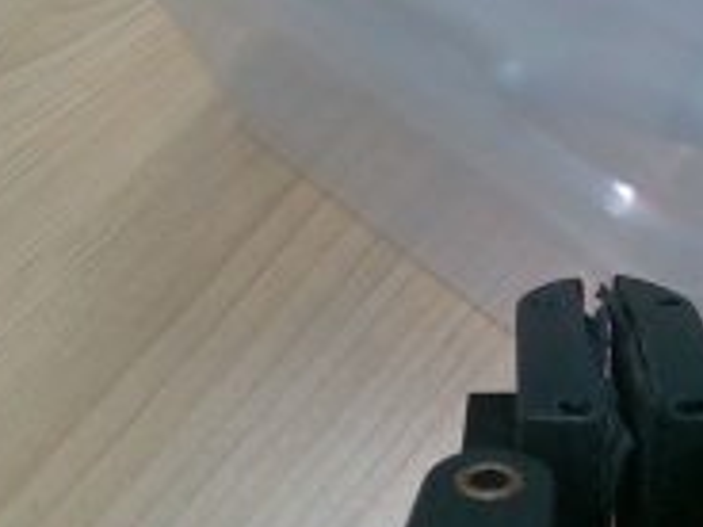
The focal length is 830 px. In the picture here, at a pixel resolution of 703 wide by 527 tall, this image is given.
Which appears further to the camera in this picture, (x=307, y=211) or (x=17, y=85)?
(x=17, y=85)

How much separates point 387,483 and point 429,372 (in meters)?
0.030

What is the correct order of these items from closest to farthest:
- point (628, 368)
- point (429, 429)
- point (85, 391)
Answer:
point (628, 368) < point (429, 429) < point (85, 391)

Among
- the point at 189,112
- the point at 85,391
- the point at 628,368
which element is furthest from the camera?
the point at 189,112

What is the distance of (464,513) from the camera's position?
6.7 cm

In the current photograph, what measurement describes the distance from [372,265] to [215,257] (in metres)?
0.044

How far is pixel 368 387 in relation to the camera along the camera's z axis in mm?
216

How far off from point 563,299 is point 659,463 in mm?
38

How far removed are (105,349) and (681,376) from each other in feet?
0.601

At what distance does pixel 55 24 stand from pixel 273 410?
146 mm

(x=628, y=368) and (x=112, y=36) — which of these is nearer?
(x=628, y=368)

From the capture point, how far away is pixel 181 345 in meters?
0.231

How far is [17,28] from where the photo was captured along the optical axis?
0.934ft

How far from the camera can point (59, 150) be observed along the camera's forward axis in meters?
0.263

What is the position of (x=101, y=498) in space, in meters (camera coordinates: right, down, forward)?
(-0.061, 0.059, 0.219)

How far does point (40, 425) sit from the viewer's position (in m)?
0.230

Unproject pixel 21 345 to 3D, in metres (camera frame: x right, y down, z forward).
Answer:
(-0.086, 0.022, 0.241)

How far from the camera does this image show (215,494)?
21.3cm

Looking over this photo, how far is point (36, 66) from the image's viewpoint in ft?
0.909

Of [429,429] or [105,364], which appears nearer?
[429,429]

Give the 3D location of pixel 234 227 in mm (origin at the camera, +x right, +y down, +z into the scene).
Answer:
(-31, -10, 242)

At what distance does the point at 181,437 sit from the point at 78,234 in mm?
68

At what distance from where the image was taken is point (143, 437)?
22.3 cm
